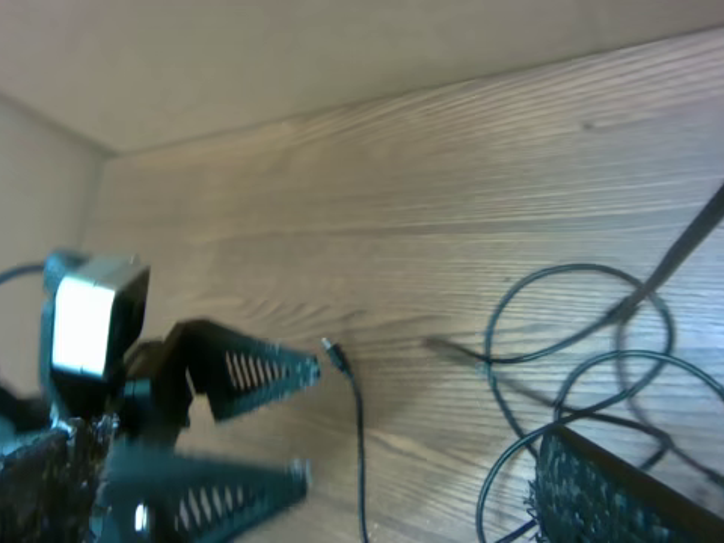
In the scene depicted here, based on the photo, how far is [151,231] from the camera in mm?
788

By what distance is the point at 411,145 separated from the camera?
0.554 meters

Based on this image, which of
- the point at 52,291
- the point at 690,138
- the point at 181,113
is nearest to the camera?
the point at 52,291

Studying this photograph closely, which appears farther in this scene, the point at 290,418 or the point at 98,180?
the point at 98,180

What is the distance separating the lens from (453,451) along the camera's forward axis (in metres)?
0.443

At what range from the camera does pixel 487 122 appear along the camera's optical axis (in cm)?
51.0

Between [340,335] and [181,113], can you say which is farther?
[181,113]

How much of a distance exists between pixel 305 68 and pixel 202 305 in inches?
13.49

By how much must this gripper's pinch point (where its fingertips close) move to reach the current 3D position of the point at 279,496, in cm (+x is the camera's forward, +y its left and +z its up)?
(10.6, 2.7, -5.9)

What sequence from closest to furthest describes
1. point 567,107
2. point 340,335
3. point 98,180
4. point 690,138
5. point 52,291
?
point 52,291, point 690,138, point 567,107, point 340,335, point 98,180

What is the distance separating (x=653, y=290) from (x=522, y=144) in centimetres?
17.9

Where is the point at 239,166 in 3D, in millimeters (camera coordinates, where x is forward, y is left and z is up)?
(708, 182, 154)

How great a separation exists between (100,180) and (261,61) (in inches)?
21.84

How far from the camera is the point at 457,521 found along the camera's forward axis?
427mm

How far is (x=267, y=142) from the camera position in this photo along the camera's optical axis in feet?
2.258

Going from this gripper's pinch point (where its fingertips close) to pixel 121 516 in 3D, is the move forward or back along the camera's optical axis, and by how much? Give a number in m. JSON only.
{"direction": "forward", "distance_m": 0.089}

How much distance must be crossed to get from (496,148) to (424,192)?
0.084 m

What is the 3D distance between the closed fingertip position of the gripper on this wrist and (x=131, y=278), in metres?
0.161

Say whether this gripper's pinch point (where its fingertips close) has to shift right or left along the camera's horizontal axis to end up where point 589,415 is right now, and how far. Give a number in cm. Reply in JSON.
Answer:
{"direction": "right", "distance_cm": 18.5}

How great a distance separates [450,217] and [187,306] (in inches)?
15.77

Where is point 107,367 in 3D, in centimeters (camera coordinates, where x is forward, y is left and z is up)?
(21.6, 11.7, -4.4)

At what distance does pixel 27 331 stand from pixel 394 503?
0.743 meters

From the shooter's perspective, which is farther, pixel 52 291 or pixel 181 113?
pixel 181 113

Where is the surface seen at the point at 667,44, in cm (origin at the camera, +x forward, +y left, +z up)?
(43.7, -26.2, 19.6)

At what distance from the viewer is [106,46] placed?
57.7cm

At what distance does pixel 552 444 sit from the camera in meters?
0.092

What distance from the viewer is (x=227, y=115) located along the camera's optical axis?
70.5cm
